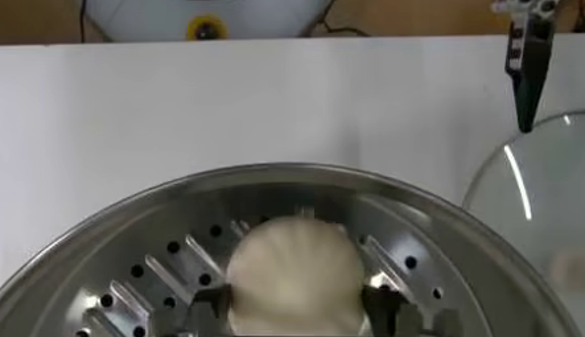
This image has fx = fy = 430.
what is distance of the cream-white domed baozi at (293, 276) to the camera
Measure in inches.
The cream-white domed baozi at (293, 276) is at a depth of 8.7 in.
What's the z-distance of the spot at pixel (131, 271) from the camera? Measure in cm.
The spot at pixel (131, 271) lies at roughly 22.6 cm from the camera.
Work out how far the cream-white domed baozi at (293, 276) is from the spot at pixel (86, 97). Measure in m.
Going straight from the cream-white domed baozi at (293, 276) to the spot at pixel (86, 97) covers 0.257 m.
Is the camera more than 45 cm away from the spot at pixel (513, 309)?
No.
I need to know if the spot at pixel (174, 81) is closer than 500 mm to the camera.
Yes.
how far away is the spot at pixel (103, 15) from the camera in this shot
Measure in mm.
The spot at pixel (103, 15) appears at a camera distance of 888 mm.
